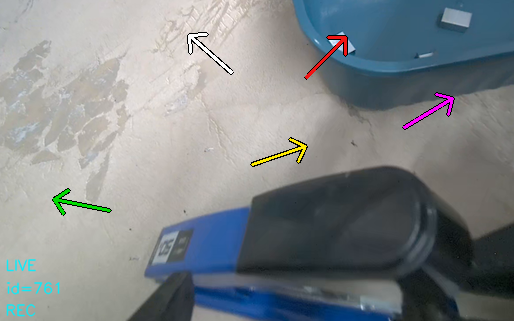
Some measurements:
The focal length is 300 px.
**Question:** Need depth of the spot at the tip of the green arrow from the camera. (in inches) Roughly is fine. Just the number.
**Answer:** 9

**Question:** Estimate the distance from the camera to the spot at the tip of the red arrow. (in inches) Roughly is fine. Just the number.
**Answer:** 8

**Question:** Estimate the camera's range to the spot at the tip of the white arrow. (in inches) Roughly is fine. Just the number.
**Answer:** 10

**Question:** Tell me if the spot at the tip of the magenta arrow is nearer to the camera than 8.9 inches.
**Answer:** Yes

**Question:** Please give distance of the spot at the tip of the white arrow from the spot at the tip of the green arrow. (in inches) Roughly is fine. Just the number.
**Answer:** 6

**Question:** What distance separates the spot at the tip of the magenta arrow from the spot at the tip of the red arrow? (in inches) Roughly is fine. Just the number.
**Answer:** 3

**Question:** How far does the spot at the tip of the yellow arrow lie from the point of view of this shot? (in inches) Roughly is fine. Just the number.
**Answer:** 8

